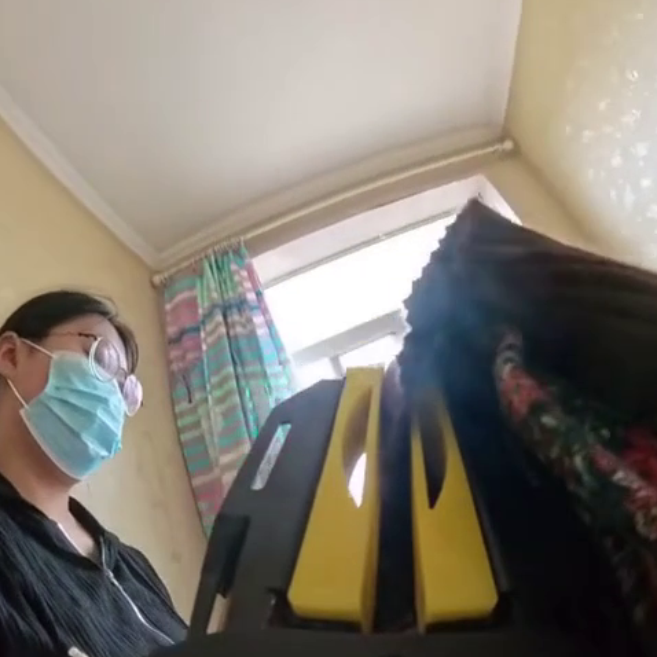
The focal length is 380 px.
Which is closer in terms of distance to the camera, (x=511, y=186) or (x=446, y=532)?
(x=446, y=532)

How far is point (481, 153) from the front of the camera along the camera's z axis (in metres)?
2.28

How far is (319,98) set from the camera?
6.301 feet

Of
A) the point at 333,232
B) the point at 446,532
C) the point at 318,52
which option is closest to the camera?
the point at 446,532

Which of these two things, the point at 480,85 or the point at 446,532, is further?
the point at 480,85

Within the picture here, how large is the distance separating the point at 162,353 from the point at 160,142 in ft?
3.83

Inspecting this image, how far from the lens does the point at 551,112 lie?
1.71 m

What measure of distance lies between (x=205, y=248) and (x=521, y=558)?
102.35 inches

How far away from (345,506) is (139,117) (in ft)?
7.26

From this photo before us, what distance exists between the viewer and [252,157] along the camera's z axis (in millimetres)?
2158

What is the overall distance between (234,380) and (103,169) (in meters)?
1.39

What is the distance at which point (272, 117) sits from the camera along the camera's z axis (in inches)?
77.22

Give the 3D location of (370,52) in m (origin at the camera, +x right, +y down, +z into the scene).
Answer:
(0.165, -1.443, 1.725)

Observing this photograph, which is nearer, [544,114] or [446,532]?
[446,532]

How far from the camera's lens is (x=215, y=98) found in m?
1.76

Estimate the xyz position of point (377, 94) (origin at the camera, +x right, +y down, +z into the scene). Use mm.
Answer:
(234, -1341, 1969)

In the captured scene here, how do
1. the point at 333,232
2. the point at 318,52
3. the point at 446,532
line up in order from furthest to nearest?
1. the point at 333,232
2. the point at 318,52
3. the point at 446,532

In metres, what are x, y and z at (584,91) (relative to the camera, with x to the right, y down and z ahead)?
(1.168, -1.196, 1.389)

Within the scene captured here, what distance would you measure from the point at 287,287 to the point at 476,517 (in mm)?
2576

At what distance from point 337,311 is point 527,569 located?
2.38 meters

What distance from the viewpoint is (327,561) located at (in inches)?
2.39

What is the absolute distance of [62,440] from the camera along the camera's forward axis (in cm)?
34.9

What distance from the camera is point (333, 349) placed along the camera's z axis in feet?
7.48
